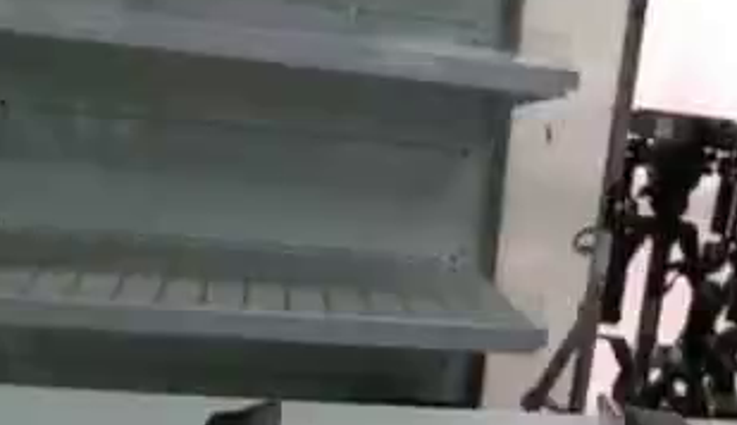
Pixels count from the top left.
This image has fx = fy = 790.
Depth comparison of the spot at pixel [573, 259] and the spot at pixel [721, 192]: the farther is the spot at pixel [573, 259].
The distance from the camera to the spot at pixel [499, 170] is 1.44 m.
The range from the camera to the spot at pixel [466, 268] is 1.43 m.
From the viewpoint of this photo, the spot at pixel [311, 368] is 1.42 m away.
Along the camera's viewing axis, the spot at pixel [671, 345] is 1.26 m out.
